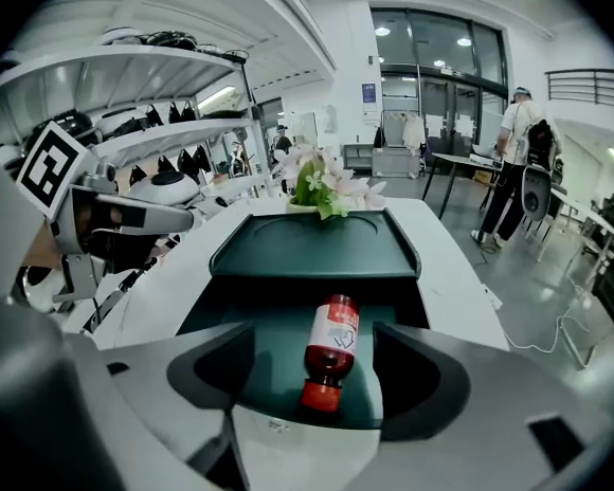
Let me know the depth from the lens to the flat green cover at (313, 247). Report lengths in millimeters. Approximately 201 millimeters
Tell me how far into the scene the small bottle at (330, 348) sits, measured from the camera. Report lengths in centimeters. Approximately 11.6 centimeters
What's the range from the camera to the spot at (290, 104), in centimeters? Approximately 331.0 centimeters
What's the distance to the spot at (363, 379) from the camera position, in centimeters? Approximately 12.2 centimeters
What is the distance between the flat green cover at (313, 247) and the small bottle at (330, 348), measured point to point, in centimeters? Approximately 11.9 centimeters
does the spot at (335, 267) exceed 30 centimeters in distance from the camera No
